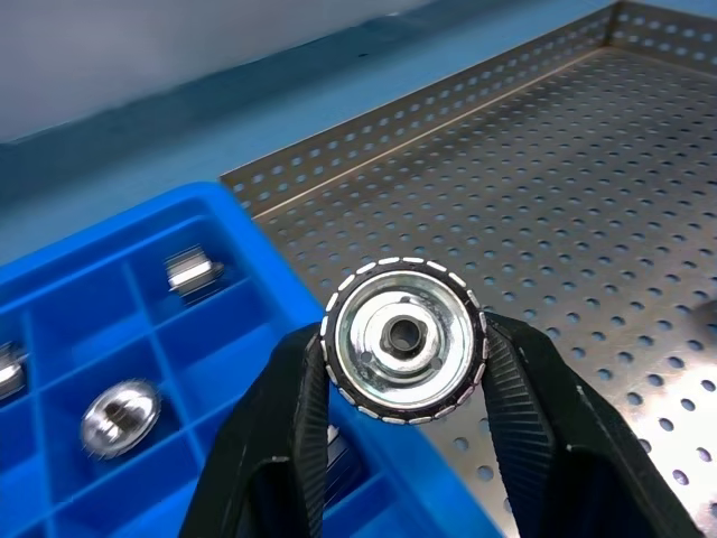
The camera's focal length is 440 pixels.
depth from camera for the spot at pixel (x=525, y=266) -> Approx. 27.5 cm.
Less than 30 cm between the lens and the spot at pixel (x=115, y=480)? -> Yep.
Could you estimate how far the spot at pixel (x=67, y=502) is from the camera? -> Approx. 15.7 cm.
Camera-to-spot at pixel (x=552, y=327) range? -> Approx. 24.3 cm.
